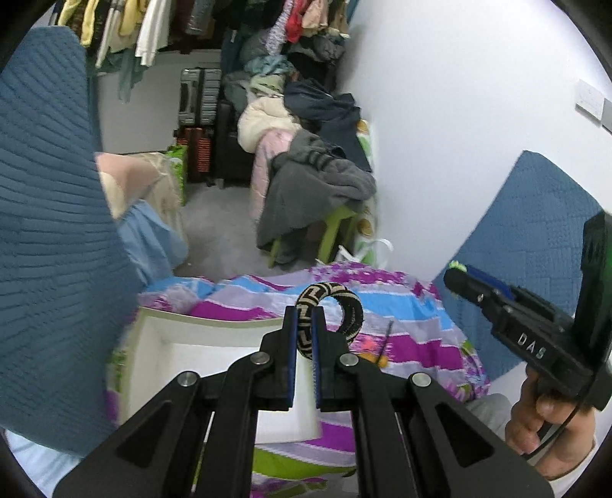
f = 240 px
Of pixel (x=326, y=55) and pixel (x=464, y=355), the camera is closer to pixel (x=464, y=355).
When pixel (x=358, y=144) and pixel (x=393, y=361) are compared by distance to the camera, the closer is pixel (x=393, y=361).
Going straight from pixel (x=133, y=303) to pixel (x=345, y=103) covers 116.1 cm.
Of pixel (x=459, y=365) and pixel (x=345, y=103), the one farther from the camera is pixel (x=345, y=103).
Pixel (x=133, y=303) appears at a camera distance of 33.3 cm.
